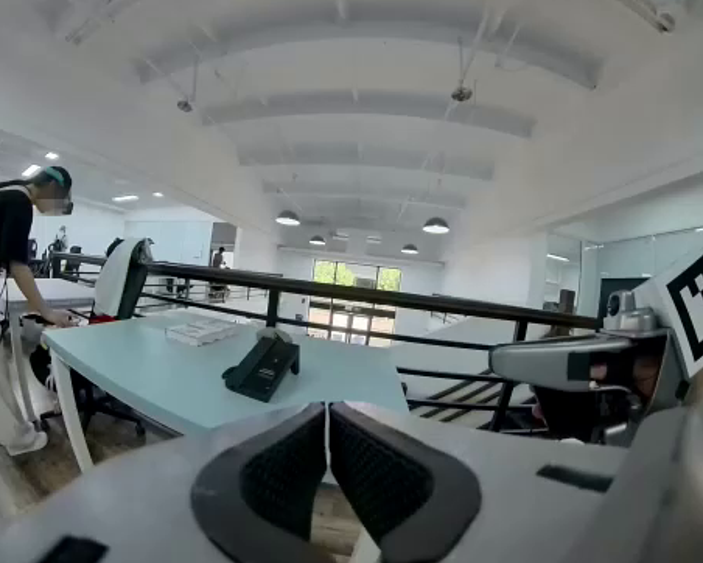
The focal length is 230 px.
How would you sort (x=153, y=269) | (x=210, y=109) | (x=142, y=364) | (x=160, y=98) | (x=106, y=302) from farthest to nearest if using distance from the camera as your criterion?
(x=210, y=109) → (x=160, y=98) → (x=153, y=269) → (x=106, y=302) → (x=142, y=364)

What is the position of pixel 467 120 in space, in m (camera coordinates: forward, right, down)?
(3.118, 1.842, -2.474)

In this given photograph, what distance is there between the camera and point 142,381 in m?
0.409

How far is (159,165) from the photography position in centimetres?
280.4

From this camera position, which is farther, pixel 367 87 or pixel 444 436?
pixel 367 87

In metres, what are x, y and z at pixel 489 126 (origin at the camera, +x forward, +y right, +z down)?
(3.127, 2.217, -2.420)

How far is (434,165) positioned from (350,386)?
486.7cm

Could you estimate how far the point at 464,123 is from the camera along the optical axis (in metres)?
3.212

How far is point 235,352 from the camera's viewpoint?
0.751m

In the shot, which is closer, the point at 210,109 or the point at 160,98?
the point at 160,98

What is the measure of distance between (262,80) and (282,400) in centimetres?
401.2

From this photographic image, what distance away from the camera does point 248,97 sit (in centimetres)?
295.7

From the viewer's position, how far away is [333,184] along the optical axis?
547.2 cm

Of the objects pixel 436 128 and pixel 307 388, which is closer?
pixel 307 388

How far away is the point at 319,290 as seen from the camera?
123.3cm

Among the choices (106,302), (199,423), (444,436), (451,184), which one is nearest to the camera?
(444,436)

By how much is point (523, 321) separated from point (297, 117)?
421.8 centimetres

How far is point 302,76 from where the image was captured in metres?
2.678

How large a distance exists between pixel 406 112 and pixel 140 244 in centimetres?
390.1

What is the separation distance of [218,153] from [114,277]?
4.109m

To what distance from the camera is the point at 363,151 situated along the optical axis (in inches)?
169.73

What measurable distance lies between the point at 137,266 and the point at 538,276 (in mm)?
5186

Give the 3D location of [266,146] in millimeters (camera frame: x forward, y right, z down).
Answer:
(4266, -1677, -2801)
